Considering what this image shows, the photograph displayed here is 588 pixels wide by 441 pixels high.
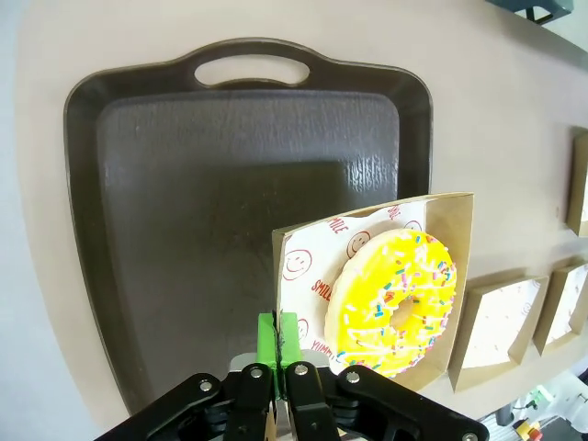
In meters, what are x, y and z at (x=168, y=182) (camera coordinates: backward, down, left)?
(-0.249, -0.035, 0.094)

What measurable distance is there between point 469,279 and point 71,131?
41.3 centimetres

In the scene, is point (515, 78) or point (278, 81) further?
point (515, 78)

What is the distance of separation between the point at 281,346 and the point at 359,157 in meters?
0.195

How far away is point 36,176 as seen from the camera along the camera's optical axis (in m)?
0.224

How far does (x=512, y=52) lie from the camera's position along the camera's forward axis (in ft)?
0.913

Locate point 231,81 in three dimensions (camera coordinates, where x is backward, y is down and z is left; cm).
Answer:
(-23.4, -11.1, 4.3)

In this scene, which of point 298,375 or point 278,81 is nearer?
point 298,375

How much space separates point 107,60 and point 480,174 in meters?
0.367

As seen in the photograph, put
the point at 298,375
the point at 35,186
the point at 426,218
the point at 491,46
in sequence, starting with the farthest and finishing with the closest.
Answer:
1. the point at 491,46
2. the point at 35,186
3. the point at 426,218
4. the point at 298,375

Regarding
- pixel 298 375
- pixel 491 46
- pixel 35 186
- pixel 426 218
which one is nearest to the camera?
pixel 298 375

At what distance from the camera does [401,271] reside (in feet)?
0.564

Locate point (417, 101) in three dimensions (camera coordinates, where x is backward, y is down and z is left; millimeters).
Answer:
(-249, -104, -107)

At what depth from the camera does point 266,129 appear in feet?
0.831

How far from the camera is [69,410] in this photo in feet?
0.942

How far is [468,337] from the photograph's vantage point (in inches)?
13.18

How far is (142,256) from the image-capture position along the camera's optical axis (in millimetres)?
260

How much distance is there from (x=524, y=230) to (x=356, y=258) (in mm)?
311

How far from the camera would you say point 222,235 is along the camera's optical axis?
26.8cm

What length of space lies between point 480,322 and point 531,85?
298 mm

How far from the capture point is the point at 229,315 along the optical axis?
287mm

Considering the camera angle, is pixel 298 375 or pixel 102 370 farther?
pixel 102 370

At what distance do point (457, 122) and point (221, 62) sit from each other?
0.225m
